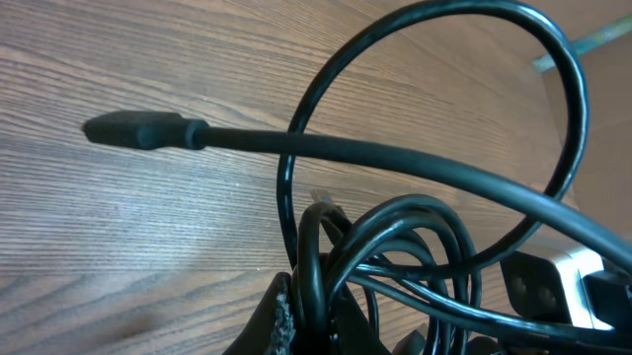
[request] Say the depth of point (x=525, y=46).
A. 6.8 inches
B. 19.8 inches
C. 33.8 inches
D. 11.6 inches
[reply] C. 33.8 inches
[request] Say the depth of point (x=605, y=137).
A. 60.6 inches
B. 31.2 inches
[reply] B. 31.2 inches
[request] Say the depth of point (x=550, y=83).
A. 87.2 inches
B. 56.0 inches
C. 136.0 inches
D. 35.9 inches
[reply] D. 35.9 inches
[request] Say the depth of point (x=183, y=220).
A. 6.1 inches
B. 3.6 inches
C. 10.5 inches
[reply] C. 10.5 inches
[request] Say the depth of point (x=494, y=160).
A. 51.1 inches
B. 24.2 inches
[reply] B. 24.2 inches
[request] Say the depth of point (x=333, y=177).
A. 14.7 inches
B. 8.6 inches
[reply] A. 14.7 inches
